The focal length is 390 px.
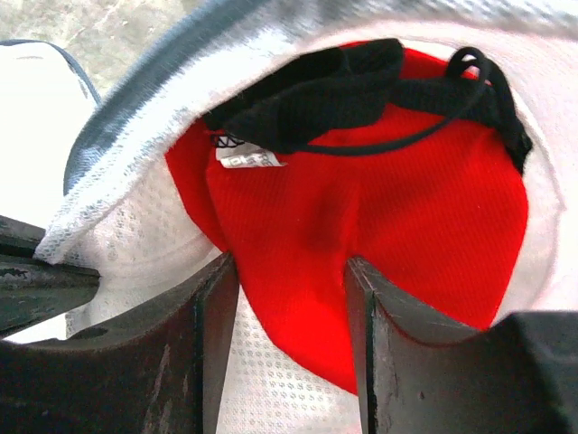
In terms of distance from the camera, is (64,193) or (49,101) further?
(49,101)

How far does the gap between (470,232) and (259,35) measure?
0.118 meters

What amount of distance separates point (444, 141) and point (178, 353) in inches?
4.75

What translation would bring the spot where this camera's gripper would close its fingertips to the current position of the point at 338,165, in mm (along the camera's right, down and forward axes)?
(18, -38, 1)

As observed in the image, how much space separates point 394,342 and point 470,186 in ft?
0.328

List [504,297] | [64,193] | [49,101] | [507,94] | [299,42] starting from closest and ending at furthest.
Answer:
[299,42], [64,193], [507,94], [504,297], [49,101]

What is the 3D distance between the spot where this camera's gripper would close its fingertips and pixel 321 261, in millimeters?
12

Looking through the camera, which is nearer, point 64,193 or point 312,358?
point 64,193

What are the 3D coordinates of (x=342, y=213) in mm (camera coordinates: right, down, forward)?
(21, -1, 150)

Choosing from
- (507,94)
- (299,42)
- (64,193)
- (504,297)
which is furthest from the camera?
(504,297)

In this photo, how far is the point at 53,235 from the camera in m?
0.093

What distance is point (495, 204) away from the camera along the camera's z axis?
0.482ft

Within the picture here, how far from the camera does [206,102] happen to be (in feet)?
0.228

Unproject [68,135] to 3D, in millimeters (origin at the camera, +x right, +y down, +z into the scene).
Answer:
(-104, -39, 188)

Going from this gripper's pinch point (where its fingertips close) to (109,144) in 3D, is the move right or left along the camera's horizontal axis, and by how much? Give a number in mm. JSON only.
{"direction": "left", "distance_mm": 36}

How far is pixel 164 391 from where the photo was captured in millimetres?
76

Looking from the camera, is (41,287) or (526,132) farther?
(526,132)

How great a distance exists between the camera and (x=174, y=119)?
0.233 ft

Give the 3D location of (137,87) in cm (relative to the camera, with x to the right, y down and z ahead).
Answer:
(-2.7, -2.3, 7.1)

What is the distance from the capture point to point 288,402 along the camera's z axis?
0.160m

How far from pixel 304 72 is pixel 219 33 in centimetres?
3.9

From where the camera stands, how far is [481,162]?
14.7 cm

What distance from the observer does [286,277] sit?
0.151 meters

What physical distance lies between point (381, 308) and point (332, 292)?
6.6 cm

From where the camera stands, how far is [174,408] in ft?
0.266

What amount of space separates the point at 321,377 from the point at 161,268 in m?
0.077

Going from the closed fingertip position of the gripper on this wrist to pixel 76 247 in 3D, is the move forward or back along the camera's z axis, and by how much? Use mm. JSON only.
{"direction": "back", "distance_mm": 41}
